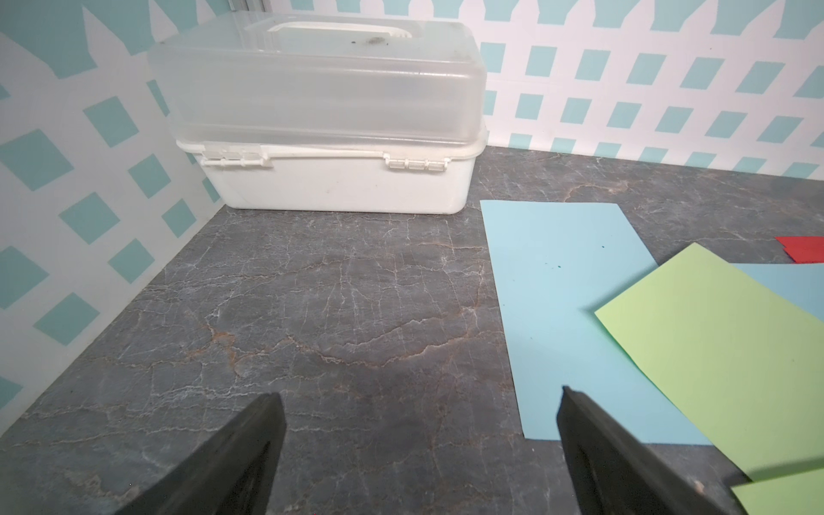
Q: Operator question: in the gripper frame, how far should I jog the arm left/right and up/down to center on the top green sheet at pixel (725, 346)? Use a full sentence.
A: It's 21.7 cm right and 5.9 cm down in the gripper's frame.
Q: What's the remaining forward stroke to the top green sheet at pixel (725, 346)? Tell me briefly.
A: It's 8.9 cm.
